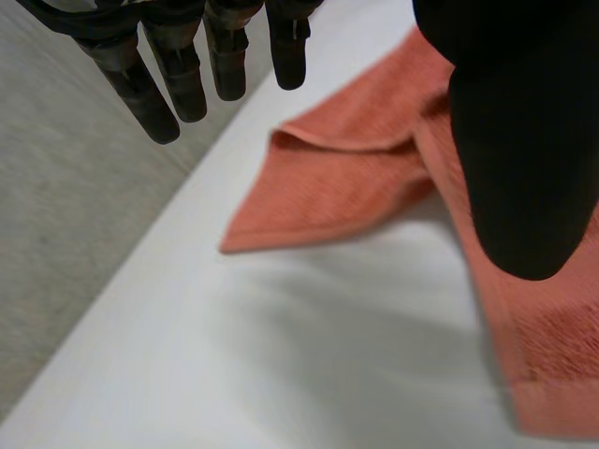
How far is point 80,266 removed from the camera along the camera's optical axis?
504mm

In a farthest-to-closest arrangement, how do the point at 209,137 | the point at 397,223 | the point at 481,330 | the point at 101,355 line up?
the point at 209,137 → the point at 101,355 → the point at 397,223 → the point at 481,330

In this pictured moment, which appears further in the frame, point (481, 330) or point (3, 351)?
point (3, 351)

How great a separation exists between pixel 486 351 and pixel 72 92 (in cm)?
56.2

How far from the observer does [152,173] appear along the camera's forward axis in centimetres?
56.3

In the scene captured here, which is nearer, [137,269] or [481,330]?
[481,330]

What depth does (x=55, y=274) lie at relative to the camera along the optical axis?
48.5cm

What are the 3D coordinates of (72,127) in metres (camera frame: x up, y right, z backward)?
(0.135, -0.308, -0.492)

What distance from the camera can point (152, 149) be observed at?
562 millimetres

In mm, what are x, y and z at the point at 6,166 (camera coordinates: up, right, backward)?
(76, -362, -448)

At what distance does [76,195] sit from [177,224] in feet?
0.46

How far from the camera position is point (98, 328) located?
0.45 meters

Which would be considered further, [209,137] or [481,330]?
[209,137]

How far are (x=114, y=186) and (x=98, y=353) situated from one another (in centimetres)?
23.7

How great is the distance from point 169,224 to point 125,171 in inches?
4.18

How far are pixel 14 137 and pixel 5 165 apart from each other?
3.7 centimetres

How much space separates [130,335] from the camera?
38.9 cm

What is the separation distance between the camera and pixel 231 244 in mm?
370

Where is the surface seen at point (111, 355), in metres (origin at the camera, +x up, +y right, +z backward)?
(-0.137, -0.201, -0.388)

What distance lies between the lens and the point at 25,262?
1.520 feet

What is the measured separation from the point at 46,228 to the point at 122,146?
0.497 ft

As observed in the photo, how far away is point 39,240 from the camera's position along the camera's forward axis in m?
0.47

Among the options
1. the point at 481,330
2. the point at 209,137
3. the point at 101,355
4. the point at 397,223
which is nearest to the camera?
the point at 481,330
